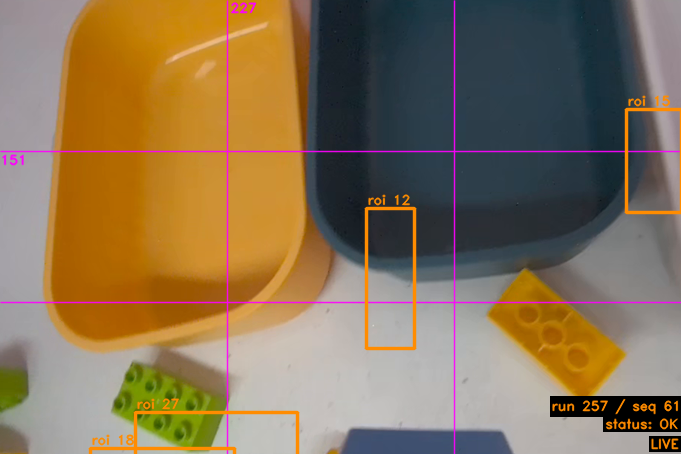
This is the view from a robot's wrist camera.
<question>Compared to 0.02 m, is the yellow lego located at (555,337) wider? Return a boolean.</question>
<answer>true</answer>
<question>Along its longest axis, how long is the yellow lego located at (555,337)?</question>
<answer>Roughly 0.064 m at its longest.</answer>
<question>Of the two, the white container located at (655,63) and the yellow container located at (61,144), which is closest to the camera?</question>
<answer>The white container is closer.</answer>
